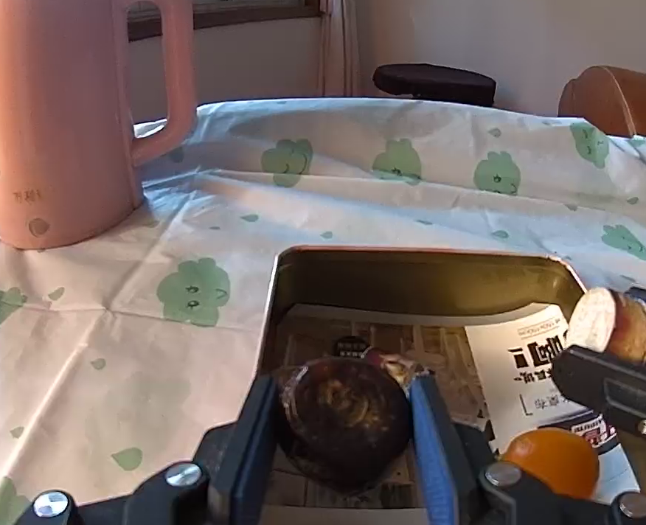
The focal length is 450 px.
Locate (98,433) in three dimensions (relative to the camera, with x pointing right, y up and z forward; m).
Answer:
(-0.098, -0.073, 0.168)

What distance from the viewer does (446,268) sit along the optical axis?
0.221 metres

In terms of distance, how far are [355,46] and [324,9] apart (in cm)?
25.4

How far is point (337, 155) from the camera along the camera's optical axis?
15.34 inches

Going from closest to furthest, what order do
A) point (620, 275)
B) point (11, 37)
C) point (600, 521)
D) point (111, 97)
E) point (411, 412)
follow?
point (600, 521), point (411, 412), point (11, 37), point (620, 275), point (111, 97)

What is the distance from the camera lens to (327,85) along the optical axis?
2.261 m

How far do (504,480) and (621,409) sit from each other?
0.051m

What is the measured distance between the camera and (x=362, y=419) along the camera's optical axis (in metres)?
0.103

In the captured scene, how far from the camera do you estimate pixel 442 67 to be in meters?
2.191

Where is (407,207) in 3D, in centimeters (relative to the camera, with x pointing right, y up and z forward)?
(6.5, 4.3, 34.6)

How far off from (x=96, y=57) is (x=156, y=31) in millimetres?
1127

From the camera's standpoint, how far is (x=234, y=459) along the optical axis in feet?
0.263

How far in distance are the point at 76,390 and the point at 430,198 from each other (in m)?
0.288

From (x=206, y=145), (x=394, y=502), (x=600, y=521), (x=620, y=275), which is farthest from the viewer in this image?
(x=206, y=145)

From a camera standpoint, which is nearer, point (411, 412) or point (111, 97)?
point (411, 412)

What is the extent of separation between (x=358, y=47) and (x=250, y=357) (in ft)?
7.605

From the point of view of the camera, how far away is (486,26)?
209.1 cm

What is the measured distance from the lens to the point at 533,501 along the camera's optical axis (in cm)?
6.5

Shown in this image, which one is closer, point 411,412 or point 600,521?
point 600,521

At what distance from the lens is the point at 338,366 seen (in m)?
0.111

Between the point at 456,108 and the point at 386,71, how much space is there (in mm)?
1777

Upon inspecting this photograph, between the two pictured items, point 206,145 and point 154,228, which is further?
point 206,145

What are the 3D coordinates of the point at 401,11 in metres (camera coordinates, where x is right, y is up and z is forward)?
(0.425, 1.414, 2.226)
